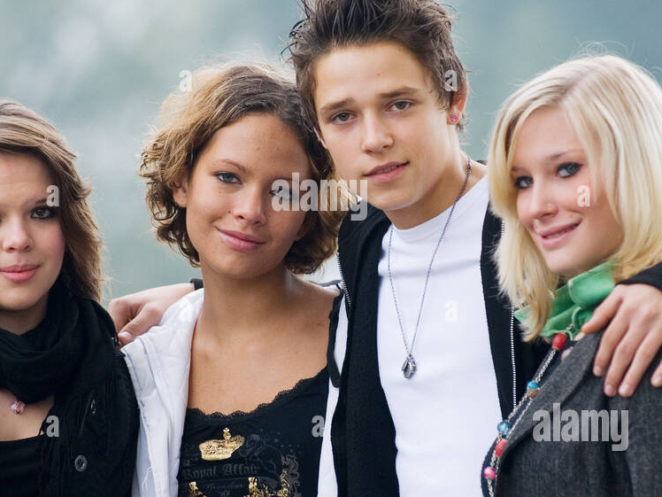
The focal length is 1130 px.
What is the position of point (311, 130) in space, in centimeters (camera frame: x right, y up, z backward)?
(-6, 34, -331)

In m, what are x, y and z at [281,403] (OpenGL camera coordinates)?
(-0.14, -0.44, -3.21)

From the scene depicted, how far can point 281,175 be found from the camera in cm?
324

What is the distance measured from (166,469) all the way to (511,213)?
1.22m

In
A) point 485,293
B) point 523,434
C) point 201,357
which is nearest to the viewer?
point 523,434

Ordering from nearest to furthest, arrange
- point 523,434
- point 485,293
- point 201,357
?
point 523,434
point 485,293
point 201,357

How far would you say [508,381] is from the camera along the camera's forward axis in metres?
2.71

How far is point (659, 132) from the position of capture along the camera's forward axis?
237 centimetres

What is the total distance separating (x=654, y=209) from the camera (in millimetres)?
2342

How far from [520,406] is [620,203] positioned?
507 mm

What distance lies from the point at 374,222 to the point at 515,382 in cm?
71

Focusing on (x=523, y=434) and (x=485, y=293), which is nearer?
(x=523, y=434)

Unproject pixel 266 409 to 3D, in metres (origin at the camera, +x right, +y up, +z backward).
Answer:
(-0.18, -0.45, -3.20)

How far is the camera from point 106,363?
3.13 meters

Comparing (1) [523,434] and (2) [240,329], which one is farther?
(2) [240,329]

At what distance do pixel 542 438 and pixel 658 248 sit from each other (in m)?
0.46

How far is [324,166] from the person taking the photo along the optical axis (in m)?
3.39

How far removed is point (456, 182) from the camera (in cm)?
303

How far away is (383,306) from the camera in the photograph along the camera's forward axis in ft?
10.1

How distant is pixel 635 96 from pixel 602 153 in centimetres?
15

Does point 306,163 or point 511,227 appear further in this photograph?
point 306,163

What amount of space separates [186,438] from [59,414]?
385 millimetres

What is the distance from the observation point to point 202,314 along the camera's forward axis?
11.6 feet
